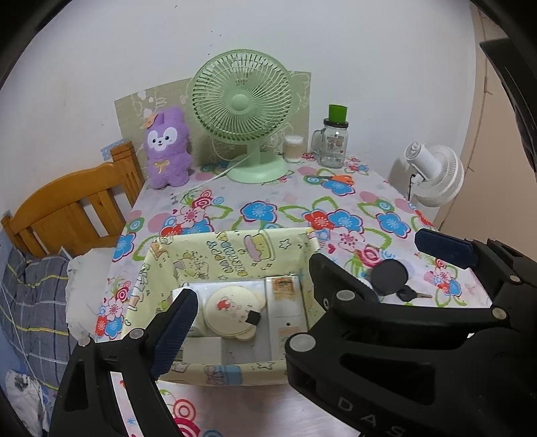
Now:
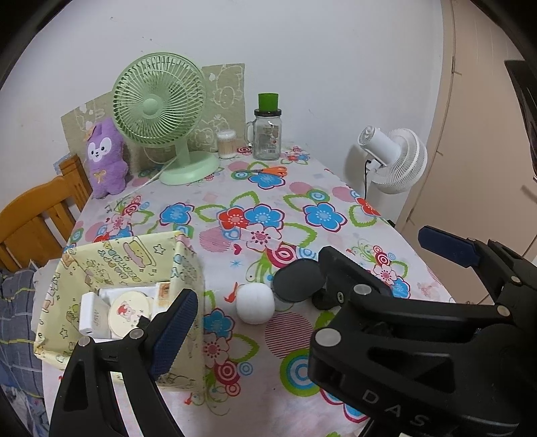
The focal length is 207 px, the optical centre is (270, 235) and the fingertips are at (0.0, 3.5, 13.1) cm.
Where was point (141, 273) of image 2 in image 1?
[252, 267]
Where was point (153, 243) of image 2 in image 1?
[281, 238]
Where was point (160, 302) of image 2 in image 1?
[276, 296]
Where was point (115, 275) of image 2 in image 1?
[218, 269]
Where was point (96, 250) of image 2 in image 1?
[204, 242]
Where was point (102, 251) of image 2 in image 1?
[212, 243]
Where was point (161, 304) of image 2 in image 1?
[277, 298]
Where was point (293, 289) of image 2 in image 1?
[387, 284]
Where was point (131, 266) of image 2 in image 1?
[243, 259]
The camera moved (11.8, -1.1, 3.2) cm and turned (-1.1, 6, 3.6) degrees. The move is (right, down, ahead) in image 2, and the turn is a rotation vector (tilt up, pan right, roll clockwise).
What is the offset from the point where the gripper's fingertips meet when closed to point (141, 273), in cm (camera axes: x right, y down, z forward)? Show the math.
In image 1: (252, 267)
Lens distortion: too large to triangulate
Depth by eye: about 22.5 cm
Right of the camera: about -16.6 cm
Down from the camera: about 4.9 cm
Offset = (right, down, depth) - fingertips = (-16.6, 4.9, 22.5) - (0.0, 3.5, 13.1) = (-16.6, 1.4, 9.4) cm
Between the fingers? no
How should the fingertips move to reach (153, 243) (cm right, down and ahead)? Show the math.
In image 1: (281, 238)
Lens distortion: too large to triangulate
Depth by eye: about 20.4 cm
Right of the camera: about -13.0 cm
Down from the camera: about 0.9 cm
Offset = (right, down, depth) - fingertips = (-13.0, 0.9, 20.4) - (0.0, 3.5, 13.1) = (-13.0, -2.6, 7.3) cm
Between the fingers? no
